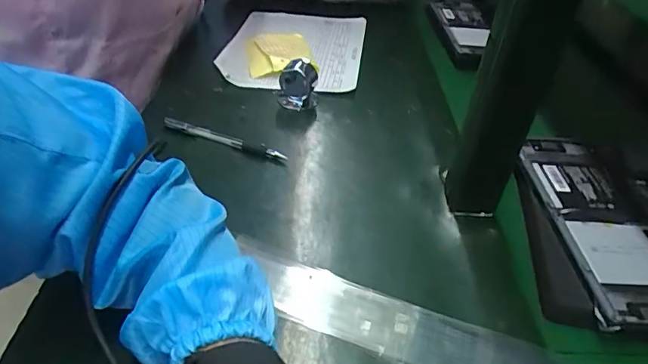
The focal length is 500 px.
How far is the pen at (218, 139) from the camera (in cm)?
57.0
